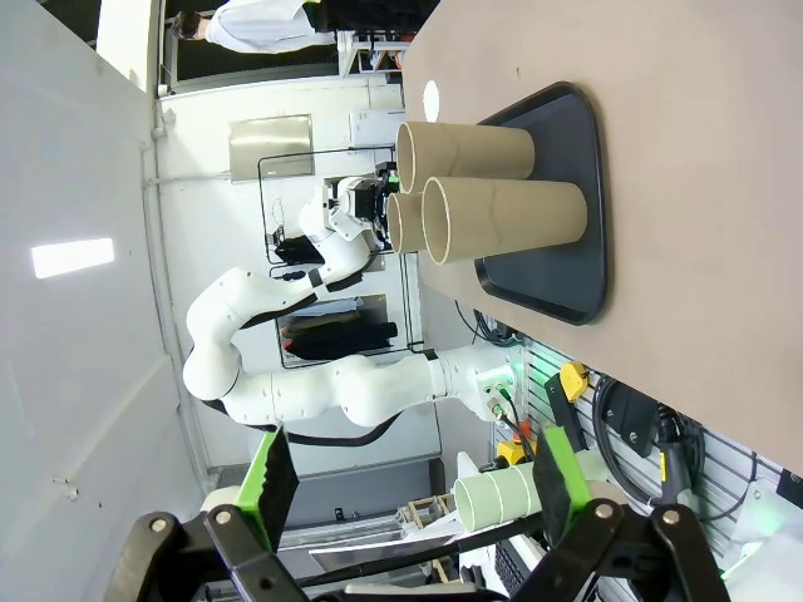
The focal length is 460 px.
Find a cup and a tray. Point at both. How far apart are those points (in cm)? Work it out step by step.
Cup: pixel (430, 149), depth ≈ 47.5 cm
Tray: pixel (558, 282), depth ≈ 51.8 cm
Gap across the image ≈ 21.0 cm
Depth gap = 51.8 - 47.5 = 4.3 cm
Total distance = √(gap across the image² + depth gap²) = √(21.0² + 4.3²) = 21.4 cm
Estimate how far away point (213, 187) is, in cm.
398.6
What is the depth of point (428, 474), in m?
4.818
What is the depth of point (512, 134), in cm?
51.4
